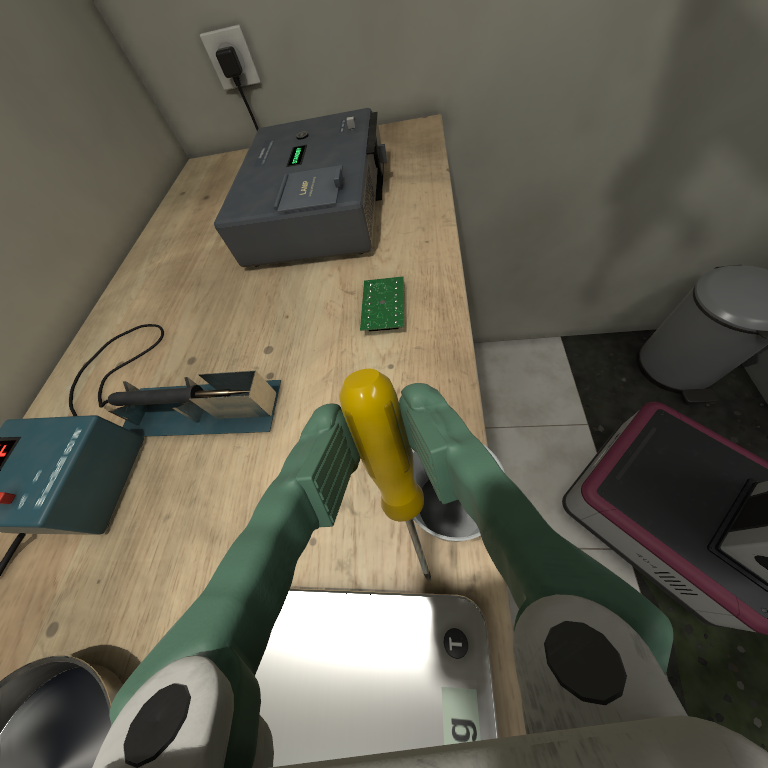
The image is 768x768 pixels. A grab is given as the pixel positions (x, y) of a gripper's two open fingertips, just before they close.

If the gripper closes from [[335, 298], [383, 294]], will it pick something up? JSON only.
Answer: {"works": false, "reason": "finger_hits_object"}

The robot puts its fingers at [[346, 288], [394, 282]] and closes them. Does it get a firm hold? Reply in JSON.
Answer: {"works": false, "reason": "finger_hits_object"}

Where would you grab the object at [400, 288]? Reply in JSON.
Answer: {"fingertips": [[356, 311], [412, 306]]}

